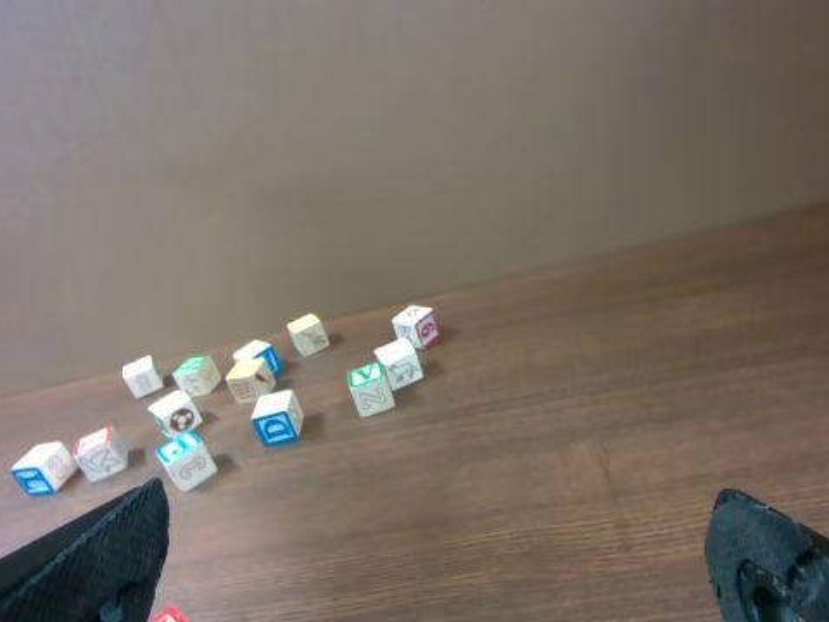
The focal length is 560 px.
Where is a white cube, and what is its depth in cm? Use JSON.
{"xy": [42, 469], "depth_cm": 46.5}
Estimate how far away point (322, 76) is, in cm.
53.9
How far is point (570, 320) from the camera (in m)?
0.51
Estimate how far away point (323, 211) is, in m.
0.60
